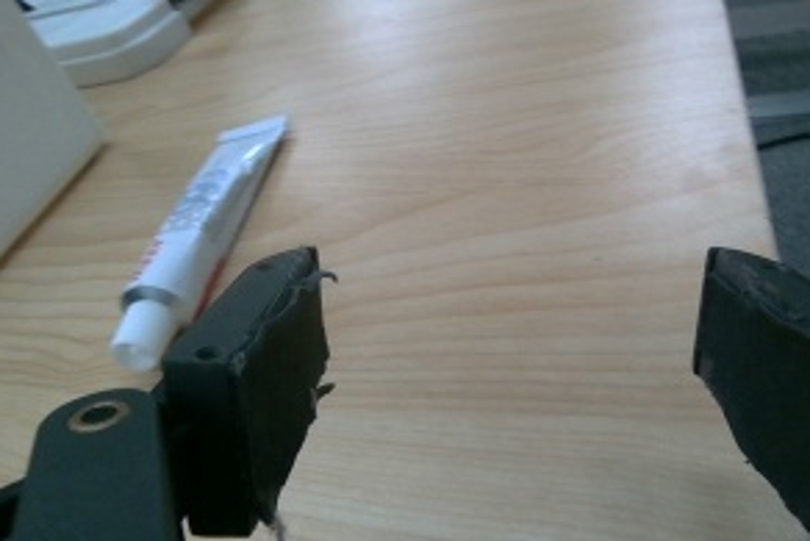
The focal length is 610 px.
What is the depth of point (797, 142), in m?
1.06
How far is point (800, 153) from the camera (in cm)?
103.1
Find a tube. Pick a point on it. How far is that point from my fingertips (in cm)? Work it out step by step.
Where the fingertips would meet: pixel (509, 290), depth: about 11.2 cm
Tube: pixel (201, 226), depth: about 20.2 cm
Forward = object depth - fingertip depth = 20.2 - 11.2 = 9.0 cm
Right of the fingertips: about -9.6 cm
Down from the fingertips: about -1.6 cm
Distance = sqrt(forward^2 + right^2 + down^2) = sqrt(9.0^2 + (-9.6)^2 + (-1.6)^2) = 13.3 cm
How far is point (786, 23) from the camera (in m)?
1.22
